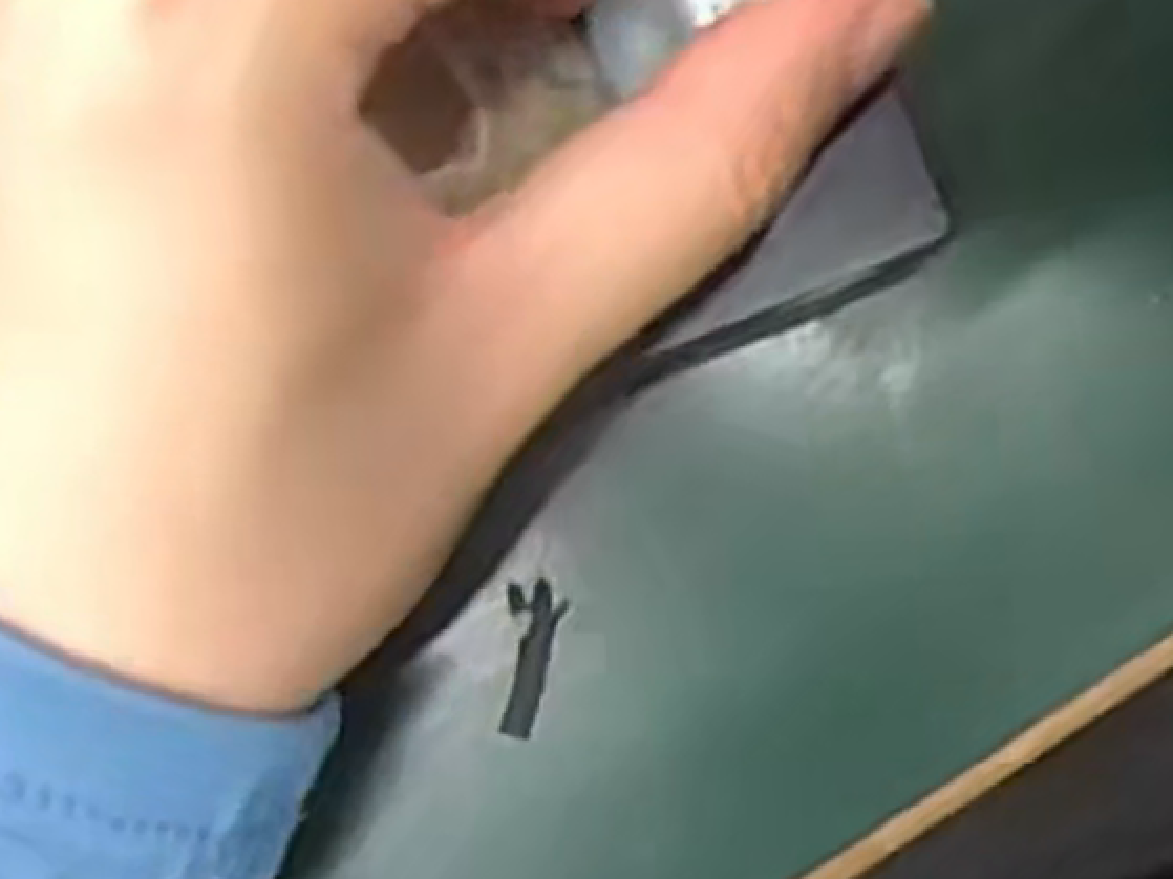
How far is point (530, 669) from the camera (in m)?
0.218
